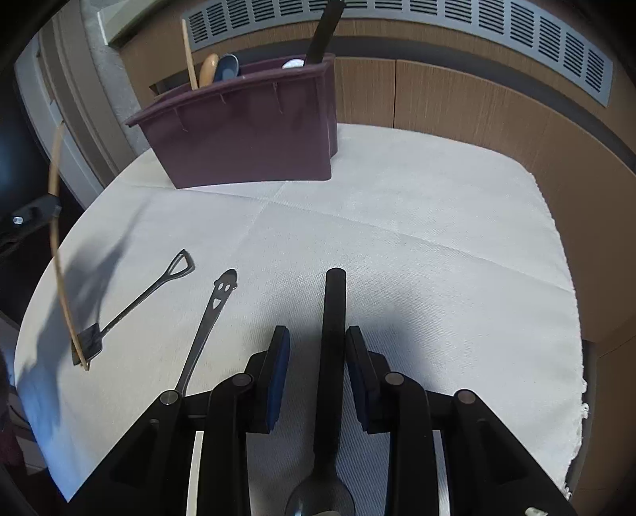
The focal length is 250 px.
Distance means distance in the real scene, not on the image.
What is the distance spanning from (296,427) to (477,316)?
0.120 m

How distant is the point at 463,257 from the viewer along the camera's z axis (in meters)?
0.147

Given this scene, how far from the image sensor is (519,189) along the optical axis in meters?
0.183

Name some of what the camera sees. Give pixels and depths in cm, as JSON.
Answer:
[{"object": "smiley-handled metal spoon", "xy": [210, 313], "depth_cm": 14.5}, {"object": "cloth", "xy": [397, 237], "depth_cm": 16.2}, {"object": "black spoon", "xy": [332, 317], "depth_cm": 13.1}, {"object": "holder", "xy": [247, 139], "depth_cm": 17.6}, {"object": "shovel-shaped metal spoon", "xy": [134, 305], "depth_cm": 15.4}]

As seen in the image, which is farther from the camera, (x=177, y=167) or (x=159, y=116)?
(x=177, y=167)

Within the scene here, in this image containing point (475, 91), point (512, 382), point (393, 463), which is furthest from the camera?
point (475, 91)

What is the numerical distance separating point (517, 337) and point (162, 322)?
235 mm

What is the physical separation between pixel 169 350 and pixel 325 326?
102 millimetres

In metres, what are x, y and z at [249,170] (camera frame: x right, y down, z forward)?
(-0.062, -0.091, 0.207)

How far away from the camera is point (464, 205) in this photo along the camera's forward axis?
175 mm

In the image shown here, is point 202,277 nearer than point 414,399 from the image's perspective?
No

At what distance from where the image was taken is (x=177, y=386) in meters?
0.118

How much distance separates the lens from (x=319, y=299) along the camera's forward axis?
0.143m

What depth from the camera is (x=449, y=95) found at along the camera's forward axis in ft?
0.655

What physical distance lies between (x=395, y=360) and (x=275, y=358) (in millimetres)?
64

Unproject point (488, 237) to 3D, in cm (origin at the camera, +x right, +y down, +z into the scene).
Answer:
(13.2, -2.5, 15.4)

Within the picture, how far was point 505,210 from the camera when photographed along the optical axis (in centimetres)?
16.7

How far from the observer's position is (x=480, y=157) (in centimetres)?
21.7
